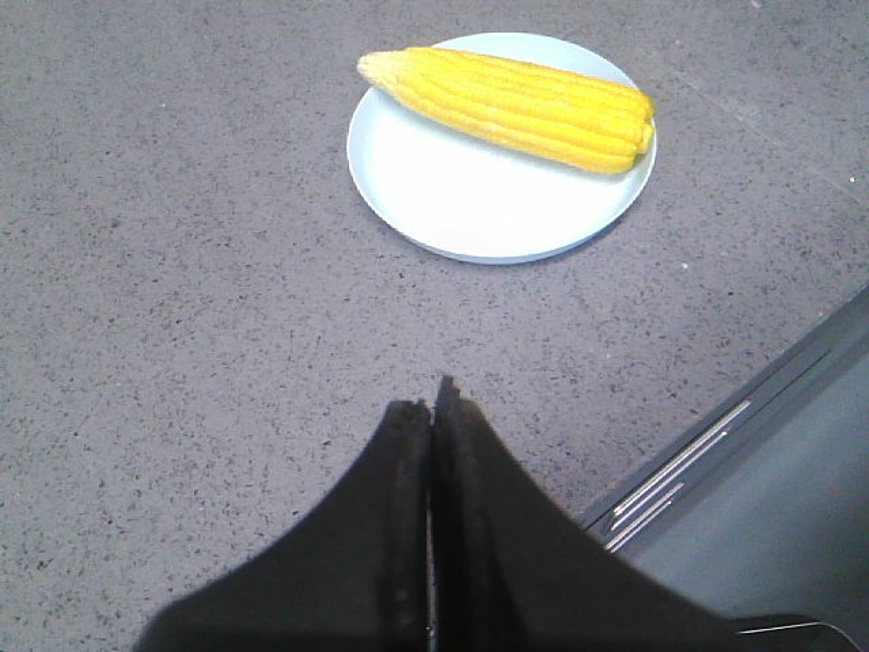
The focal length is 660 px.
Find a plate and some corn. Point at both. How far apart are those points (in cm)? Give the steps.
Plate: at (471, 200), depth ≈ 39.6 cm
Corn: at (580, 121), depth ≈ 37.1 cm
Difference in the image plane ≈ 7.1 cm
Depth difference = 39.6 - 37.1 = 2.5 cm
Distance = √(difference in the image plane² + depth difference²) = √(7.1² + 2.5²) = 7.5 cm
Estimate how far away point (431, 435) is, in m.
0.12
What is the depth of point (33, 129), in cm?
46.2
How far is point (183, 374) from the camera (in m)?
0.35
